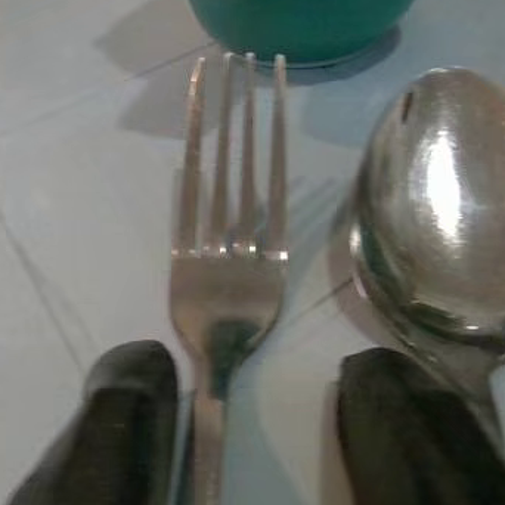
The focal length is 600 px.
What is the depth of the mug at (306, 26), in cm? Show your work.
Physical size ≈ 5.3 cm
Opposite edges: (203, 26), (393, 26)
Size in the image = 393 - 203 = 190 px
Depth = focal length × physical size / size in the image = 600 × 5.3 / 190 = 16.7 cm
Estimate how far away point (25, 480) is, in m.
0.092
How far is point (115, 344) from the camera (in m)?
0.113
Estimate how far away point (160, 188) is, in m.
0.141
